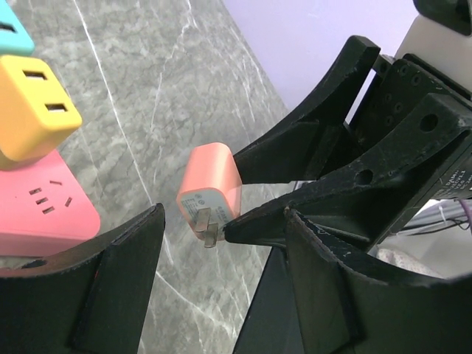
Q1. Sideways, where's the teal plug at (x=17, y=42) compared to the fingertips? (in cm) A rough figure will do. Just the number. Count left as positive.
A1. 10

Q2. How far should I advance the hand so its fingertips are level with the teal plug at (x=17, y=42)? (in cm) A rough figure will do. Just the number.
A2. 6

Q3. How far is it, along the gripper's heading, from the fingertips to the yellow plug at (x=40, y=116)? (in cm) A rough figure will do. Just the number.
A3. 2

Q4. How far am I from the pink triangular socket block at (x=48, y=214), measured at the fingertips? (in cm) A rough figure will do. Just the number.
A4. 10

